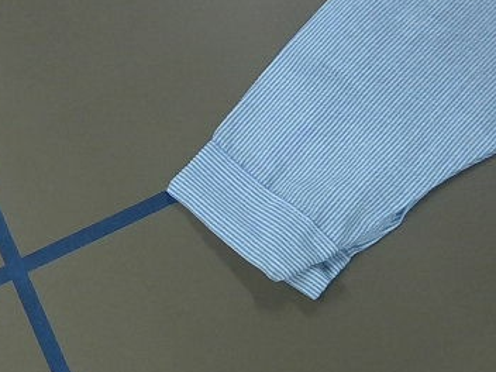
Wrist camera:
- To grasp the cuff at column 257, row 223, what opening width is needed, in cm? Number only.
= 4.2
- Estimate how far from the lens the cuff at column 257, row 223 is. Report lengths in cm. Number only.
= 39.9
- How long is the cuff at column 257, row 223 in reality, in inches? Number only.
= 4.5
